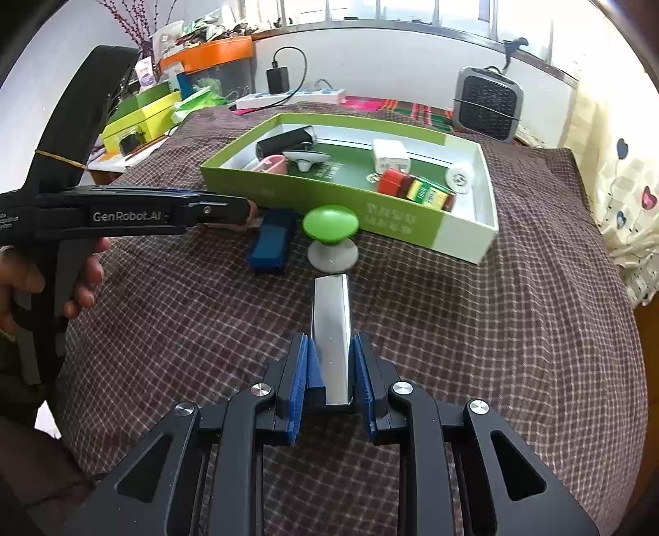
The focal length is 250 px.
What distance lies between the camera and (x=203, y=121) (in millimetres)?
371

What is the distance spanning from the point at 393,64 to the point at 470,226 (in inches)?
22.44

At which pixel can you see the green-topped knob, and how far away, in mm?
(329, 224), 148 mm

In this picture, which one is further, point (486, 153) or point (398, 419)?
point (486, 153)

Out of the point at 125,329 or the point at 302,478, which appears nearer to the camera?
the point at 302,478

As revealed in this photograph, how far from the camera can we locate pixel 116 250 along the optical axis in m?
0.18

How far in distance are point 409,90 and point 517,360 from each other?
2.055ft

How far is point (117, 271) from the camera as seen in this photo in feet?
0.56

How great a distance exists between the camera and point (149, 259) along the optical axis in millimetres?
179

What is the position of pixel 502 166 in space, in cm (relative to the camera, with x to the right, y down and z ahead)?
(22.1, -13.9, 24.2)

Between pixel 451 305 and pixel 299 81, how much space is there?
0.73 m

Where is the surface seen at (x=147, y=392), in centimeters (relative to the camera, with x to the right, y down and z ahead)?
(-10.7, 6.9, 11.1)

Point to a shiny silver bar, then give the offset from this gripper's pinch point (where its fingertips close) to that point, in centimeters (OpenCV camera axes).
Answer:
(331,325), offset (0.1, -1.3, -1.0)

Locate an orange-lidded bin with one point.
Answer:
[210, 57]

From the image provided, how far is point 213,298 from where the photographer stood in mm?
152

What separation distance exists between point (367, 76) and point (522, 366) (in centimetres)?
67.4

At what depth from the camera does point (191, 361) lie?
0.408 feet

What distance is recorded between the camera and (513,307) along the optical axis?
0.13 metres

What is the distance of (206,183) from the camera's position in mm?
202

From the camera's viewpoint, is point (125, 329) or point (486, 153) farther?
point (486, 153)
